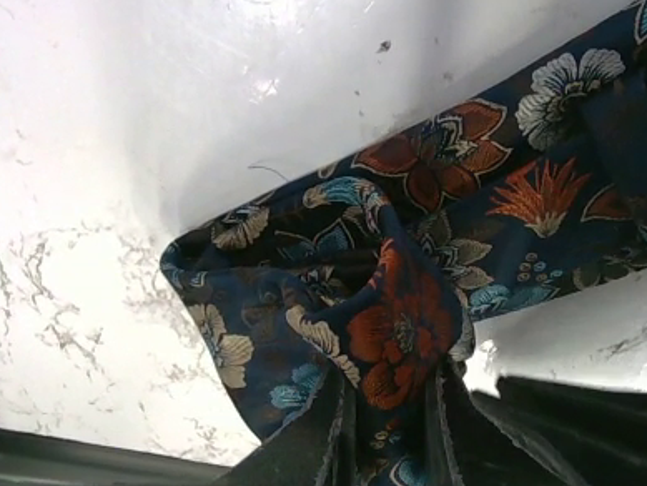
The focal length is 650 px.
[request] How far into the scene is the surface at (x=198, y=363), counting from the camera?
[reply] Roughly 21.5 cm.
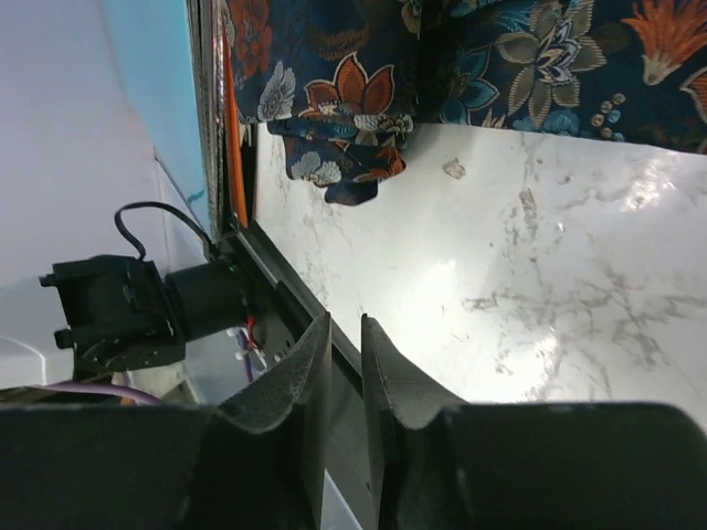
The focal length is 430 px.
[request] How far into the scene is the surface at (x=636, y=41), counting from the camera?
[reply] Roughly 9.9 cm.
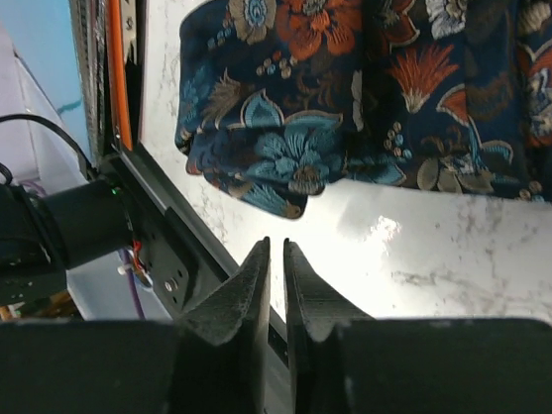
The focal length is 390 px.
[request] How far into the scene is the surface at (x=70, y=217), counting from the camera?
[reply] Roughly 29.4 cm.
